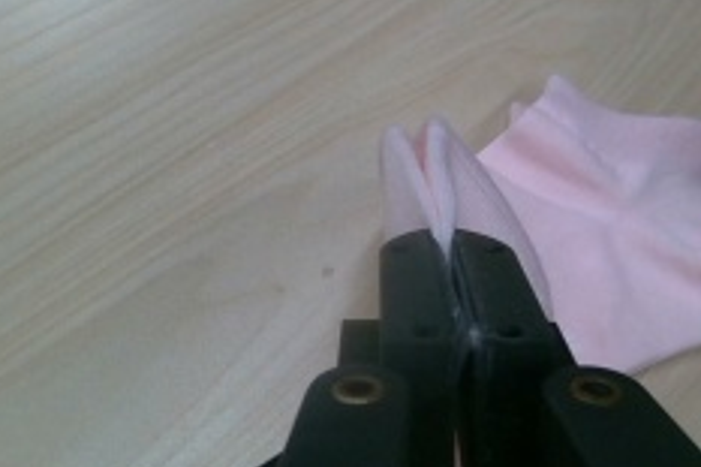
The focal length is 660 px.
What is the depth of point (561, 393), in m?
0.07
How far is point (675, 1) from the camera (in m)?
0.26
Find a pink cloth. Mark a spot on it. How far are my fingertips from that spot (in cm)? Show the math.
Where the fingertips would meet: pixel (435, 287), depth ~ 11.4 cm
Pink cloth: pixel (669, 272), depth ~ 19.7 cm
Forward = object depth - fingertip depth = 19.7 - 11.4 = 8.3 cm
Right of the fingertips ~ 7.8 cm
Down from the fingertips ~ 0.1 cm
Straight-line distance = sqrt(forward**2 + right**2 + down**2) = sqrt(8.3**2 + 7.8**2 + 0.1**2) = 11.4 cm
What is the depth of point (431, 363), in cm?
7.9
